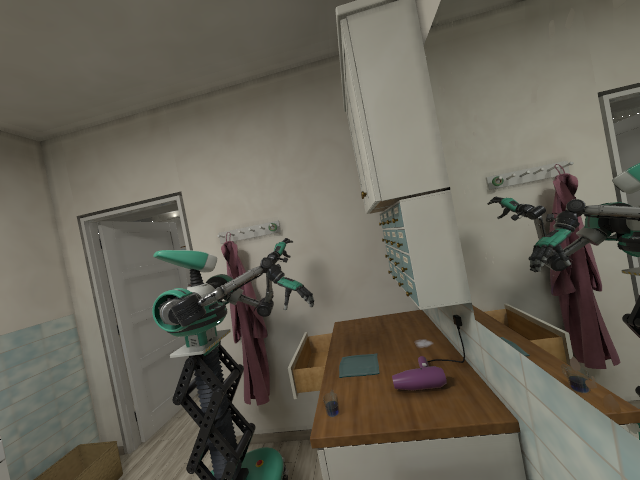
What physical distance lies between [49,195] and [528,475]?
345.2 cm

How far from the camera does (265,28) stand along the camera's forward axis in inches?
59.64

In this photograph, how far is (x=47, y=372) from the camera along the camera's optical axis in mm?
1968

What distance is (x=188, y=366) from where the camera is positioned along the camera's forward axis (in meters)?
1.265

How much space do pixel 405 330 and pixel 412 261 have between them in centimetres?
74.1

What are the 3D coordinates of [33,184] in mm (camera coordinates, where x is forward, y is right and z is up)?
(2110, -2365, 458)

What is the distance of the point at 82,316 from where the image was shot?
7.288ft

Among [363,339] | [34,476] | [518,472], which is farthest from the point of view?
[34,476]

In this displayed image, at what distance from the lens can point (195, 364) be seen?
128.3 cm

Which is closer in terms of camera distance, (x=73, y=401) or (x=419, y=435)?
(x=419, y=435)

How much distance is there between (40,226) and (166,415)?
206.5cm

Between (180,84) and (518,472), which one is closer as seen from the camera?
(518,472)

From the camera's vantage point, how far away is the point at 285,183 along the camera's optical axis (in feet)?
6.371

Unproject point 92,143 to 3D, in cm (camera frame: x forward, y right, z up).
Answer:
(214.7, -191.1, 81.1)

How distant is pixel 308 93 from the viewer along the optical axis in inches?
74.58

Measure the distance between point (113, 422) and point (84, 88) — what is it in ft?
8.712

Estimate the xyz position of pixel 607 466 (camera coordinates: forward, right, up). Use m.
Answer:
(0.449, 0.505, -0.398)

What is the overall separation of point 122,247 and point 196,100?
1553 mm

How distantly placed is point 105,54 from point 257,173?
1.065 m

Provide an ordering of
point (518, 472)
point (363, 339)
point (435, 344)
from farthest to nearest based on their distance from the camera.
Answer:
point (363, 339) → point (435, 344) → point (518, 472)

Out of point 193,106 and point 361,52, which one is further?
point 193,106

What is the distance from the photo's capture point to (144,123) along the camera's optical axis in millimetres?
2078

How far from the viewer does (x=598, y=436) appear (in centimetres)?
45.6
